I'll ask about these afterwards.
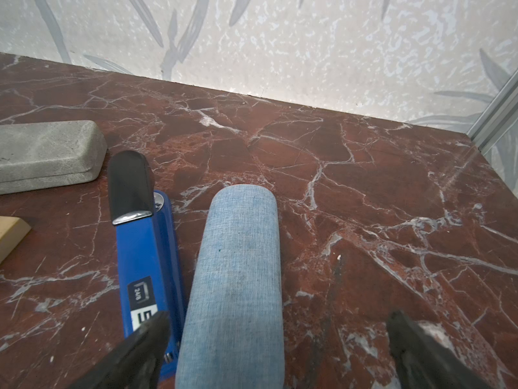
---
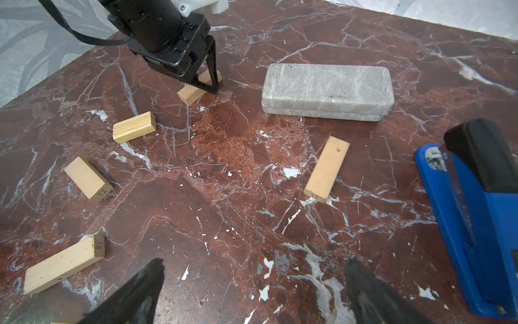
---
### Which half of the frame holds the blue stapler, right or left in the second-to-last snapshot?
left

